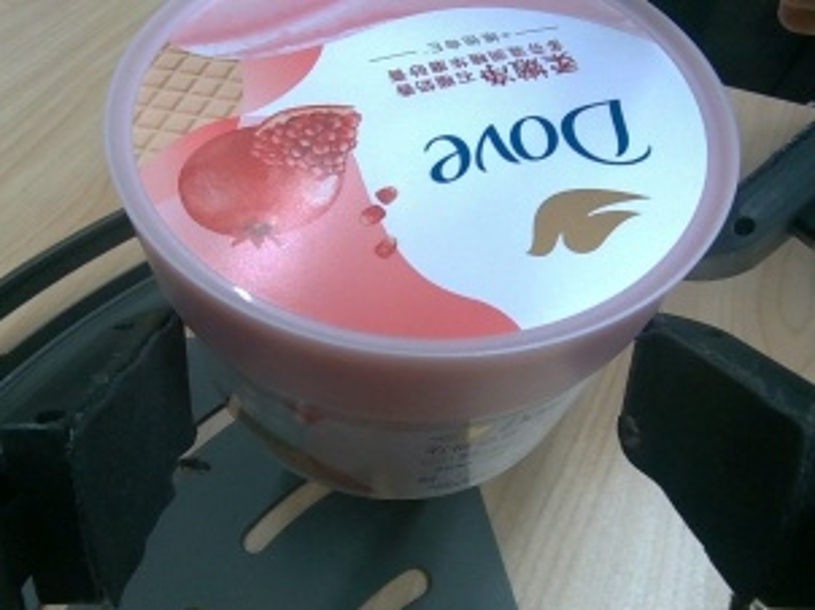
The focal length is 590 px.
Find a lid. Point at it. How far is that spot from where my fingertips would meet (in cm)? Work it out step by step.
Where the fingertips would meet: pixel (403, 363), depth ≈ 11.4 cm
Lid: pixel (460, 179), depth ≈ 7.3 cm
Ahead = object depth - fingertip depth = 7.3 - 11.4 = -4.1 cm
Right of the fingertips ≈ 0.4 cm
Down from the fingertips ≈ -2.5 cm
Straight-line distance = √(ahead² + right² + down²) = √((-4.1)² + 0.4² + (-2.5)²) = 4.8 cm
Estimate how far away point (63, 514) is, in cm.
6.5
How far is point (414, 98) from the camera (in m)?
0.079
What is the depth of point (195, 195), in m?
0.072
